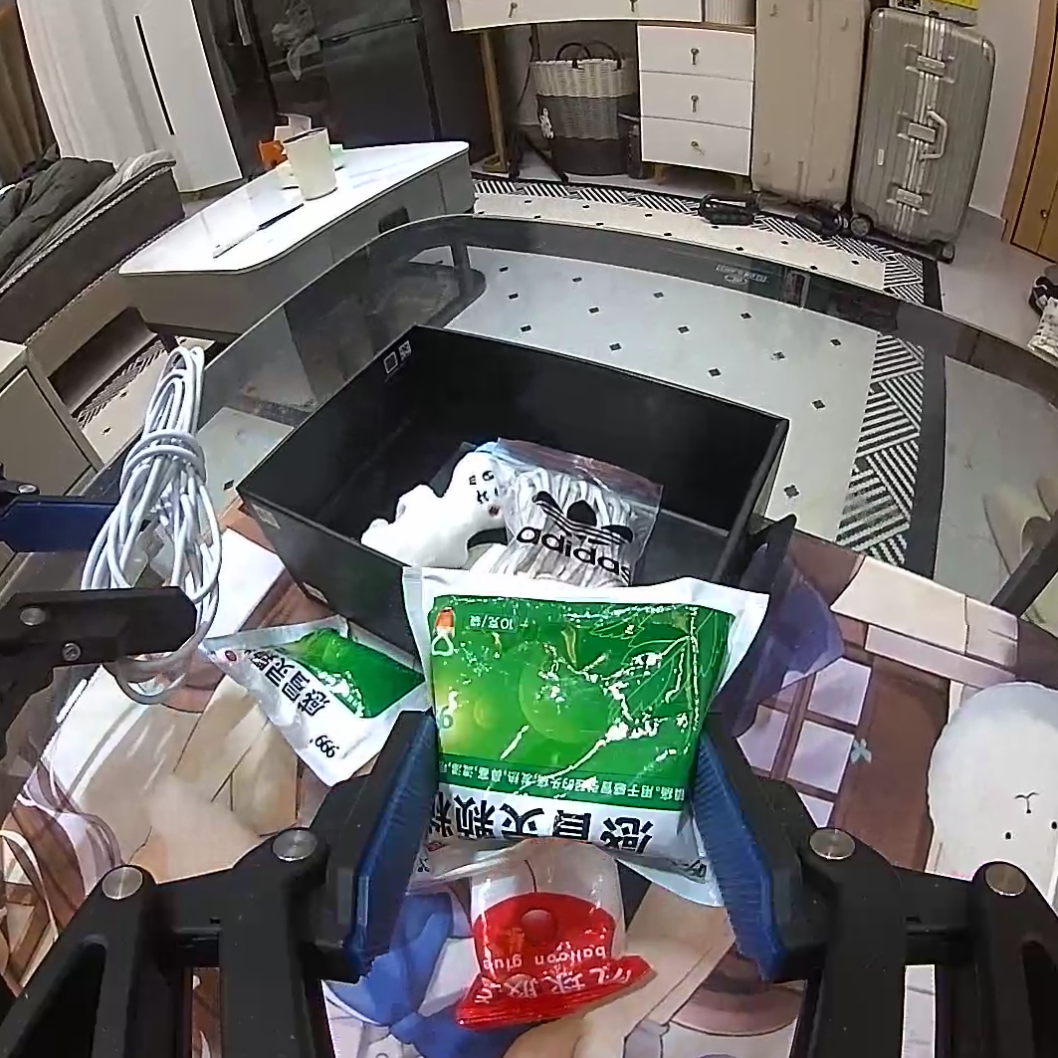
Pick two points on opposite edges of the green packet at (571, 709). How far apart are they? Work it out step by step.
True span ≈ 5.0 cm
Edges: (558, 836), (585, 586)
Apparent span = √((585 − 558)² + (836 − 586)²) = 251 px
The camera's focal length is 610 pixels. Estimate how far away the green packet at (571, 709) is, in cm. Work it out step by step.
Distance from the camera = focal length × true span ÷ apparent span = 610 × 5.0 ÷ 251 = 12.2 cm
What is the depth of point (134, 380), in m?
1.270
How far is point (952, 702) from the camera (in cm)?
21.5
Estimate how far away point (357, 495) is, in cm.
26.9
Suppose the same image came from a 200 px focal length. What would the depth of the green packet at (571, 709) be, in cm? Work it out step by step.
Distance from the camera = focal length × true span ÷ apparent span = 200 × 5.0 ÷ 251 = 4.0 cm
